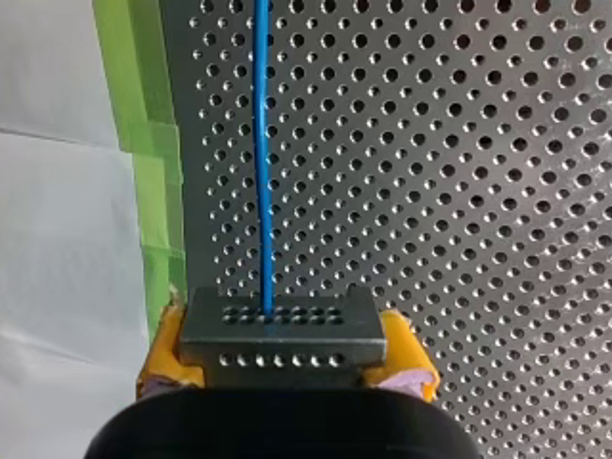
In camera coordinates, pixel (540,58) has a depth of 13.5 in.
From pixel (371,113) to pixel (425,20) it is 2.5 in.
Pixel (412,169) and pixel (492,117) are 2.3 in apart.
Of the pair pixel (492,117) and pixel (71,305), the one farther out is pixel (71,305).
